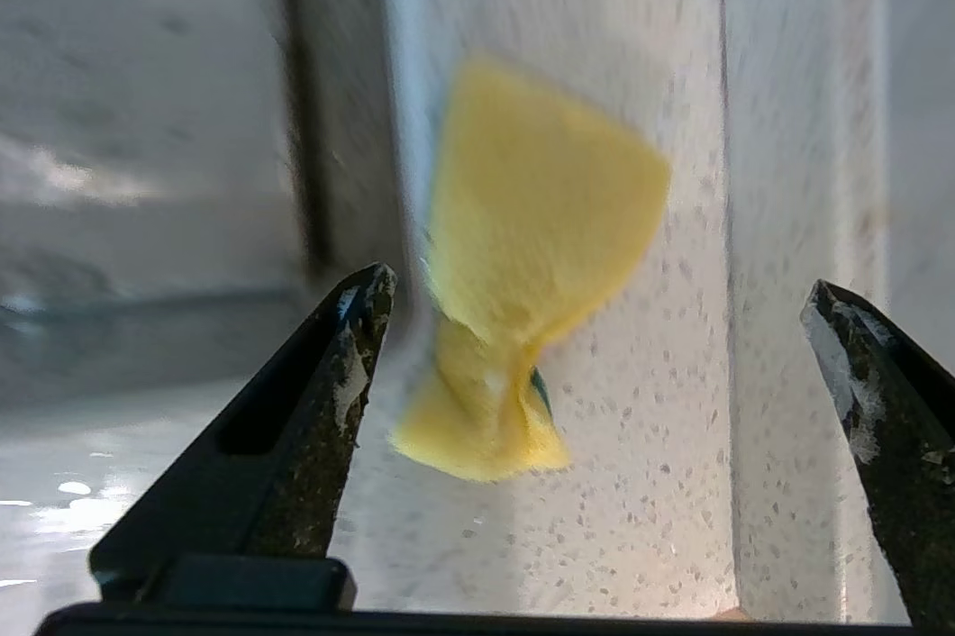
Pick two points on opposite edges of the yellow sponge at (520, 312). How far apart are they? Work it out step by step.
Physical size ≈ 10.4 cm
Endpoints: (483, 480), (569, 97)
Size in the image = √((569 − 483)² + (480 − 97)²) = 393 px
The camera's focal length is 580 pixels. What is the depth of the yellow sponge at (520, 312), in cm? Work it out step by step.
Distance = focal length × physical size ÷ size in the image = 580 × 10.4 ÷ 393 = 15.3 cm
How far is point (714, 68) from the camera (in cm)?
17.6
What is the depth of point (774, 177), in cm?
17.6
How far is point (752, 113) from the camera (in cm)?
17.8
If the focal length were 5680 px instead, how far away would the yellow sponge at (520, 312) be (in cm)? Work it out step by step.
Distance = focal length × physical size ÷ size in the image = 5680 × 10.4 ÷ 393 = 150.3 cm
